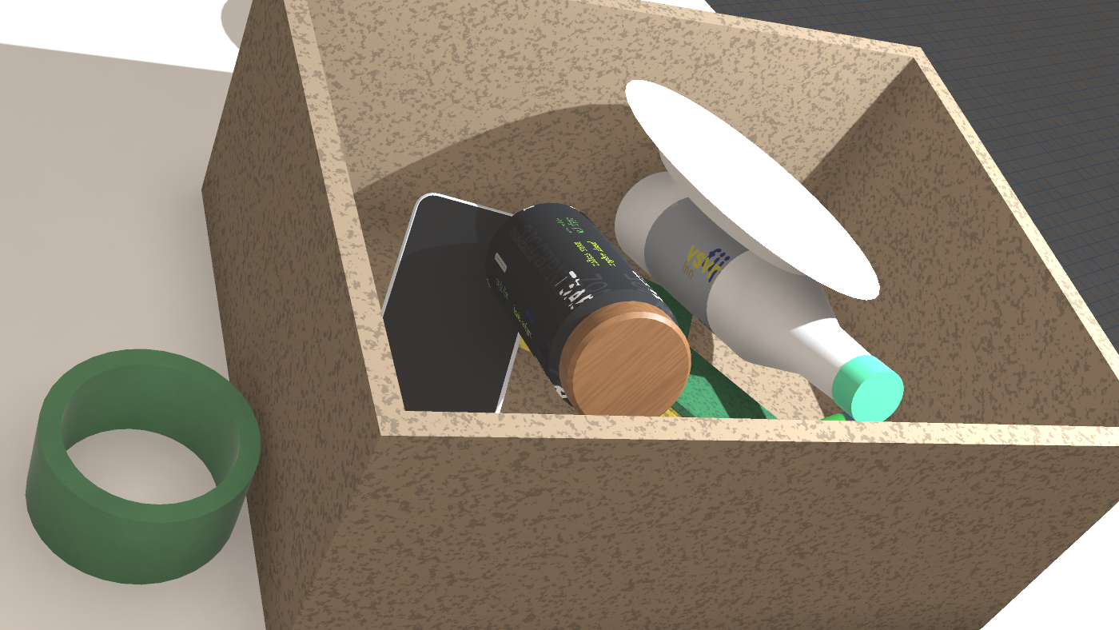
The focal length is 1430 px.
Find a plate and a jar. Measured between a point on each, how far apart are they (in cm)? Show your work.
Plate: at (750, 193), depth ≈ 78.6 cm
Jar: at (587, 314), depth ≈ 60.6 cm
Gap across the image ≈ 11.5 cm
Depth gap = 78.6 − 60.6 = 18.0 cm
Distance = √(gap across the image² + depth gap²) = √(11.5² + 18.0²) = 21.4 cm
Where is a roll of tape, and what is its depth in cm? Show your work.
Location: (161, 408)
Opposite edges: (119, 583), (166, 351)
Size in the image = √((166 − 119)² + (583 − 351)²) = 237 px
Actual size ≈ 10.5 cm
Distance from the camera = focal length × actual size ÷ size in the image = 1430 × 10.5 ÷ 237 = 63.4 cm
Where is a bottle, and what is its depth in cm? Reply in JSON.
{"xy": [750, 299], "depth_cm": 74.3}
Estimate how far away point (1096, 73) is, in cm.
341.1
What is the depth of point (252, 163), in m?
0.697
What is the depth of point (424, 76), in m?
0.765
